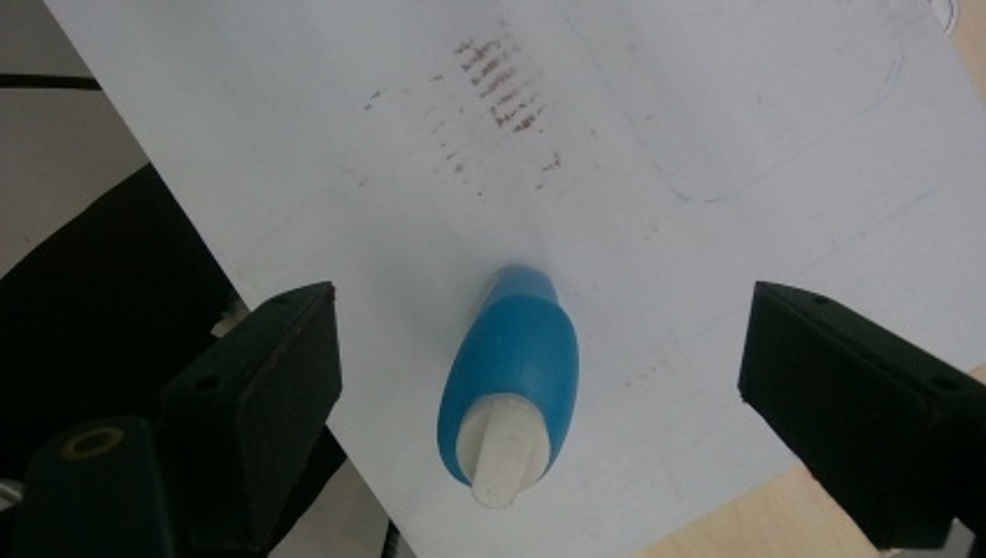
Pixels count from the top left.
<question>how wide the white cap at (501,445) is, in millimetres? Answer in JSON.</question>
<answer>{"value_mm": 32}</answer>
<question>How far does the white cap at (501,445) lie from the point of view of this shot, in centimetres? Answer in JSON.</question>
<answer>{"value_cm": 16.8}</answer>
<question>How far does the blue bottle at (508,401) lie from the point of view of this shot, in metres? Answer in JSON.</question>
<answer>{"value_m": 0.178}</answer>
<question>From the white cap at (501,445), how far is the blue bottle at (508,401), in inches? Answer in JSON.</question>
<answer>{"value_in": 0.6}</answer>
